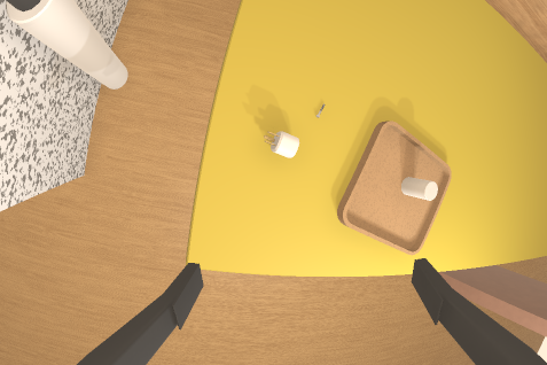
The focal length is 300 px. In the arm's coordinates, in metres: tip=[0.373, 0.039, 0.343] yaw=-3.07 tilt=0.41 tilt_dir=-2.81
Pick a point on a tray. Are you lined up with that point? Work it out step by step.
Tray: pixel (383, 194)
Going straight down, the gripper lands at: (220, 180)
Offset right in the image ≈ 0.266 m
Offset up in the image ≈ -0.047 m
Image right, in the arm's axes = (cos(yaw), sin(yaw)) = (cos(-3.07), sin(-3.07)) = (-0.997, -0.072)
Image up, in the arm's axes = (-sin(yaw), cos(yaw)) = (0.072, -0.997)
Move = offset right * image right + offset up * image up = 0.266 * (-0.997, -0.072) + (-0.047) * (0.072, -0.997) = (-0.269, 0.028) m
Goal = tip + move = (0.373, 0.039) + (-0.269, 0.028) = (0.104, 0.067) m
Distance to move = sqrt((-0.269)^2 + 0.028^2) = 0.270 m
Lined up (within 0.02 m)? 0.270 >= 0.02, so no
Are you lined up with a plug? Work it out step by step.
Plug: pixel (283, 144)
Going straight down, the gripper lands at: (220, 180)
Offset right in the image ≈ 0.081 m
Offset up in the image ≈ 0.045 m
Image right, in the arm's axes = (cos(yaw), sin(yaw)) = (cos(-3.07), sin(-3.07)) = (-0.997, -0.072)
Image up, in the arm's axes = (-sin(yaw), cos(yaw)) = (0.072, -0.997)
Move = offset right * image right + offset up * image up = 0.081 * (-0.997, -0.072) + 0.045 * (0.072, -0.997) = (-0.078, -0.051) m
Goal = tip + move = (0.373, 0.039) + (-0.078, -0.051) = (0.295, -0.012) m
Distance to move = sqrt((-0.078)^2 + (-0.051)^2) = 0.093 m
Lined up (within 0.02 m)? 0.093 >= 0.02, so no
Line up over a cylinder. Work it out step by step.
Cylinder: pixel (420, 188)
Going straight down, the gripper lands at: (220, 180)
Offset right in the image ≈ 0.305 m
Offset up in the image ≈ -0.034 m
Image right, in the arm's axes = (cos(yaw), sin(yaw)) = (cos(-3.07), sin(-3.07)) = (-0.997, -0.072)
Image up, in the arm's axes = (-sin(yaw), cos(yaw)) = (0.072, -0.997)
Move = offset right * image right + offset up * image up = 0.305 * (-0.997, -0.072) + (-0.034) * (0.072, -0.997) = (-0.307, 0.012) m
Goal = tip + move = (0.373, 0.039) + (-0.307, 0.012) = (0.066, 0.051) m
Distance to move = sqrt((-0.307)^2 + 0.012^2) = 0.307 m
Already lined up (within 0.02 m)? 0.307 >= 0.02, so no
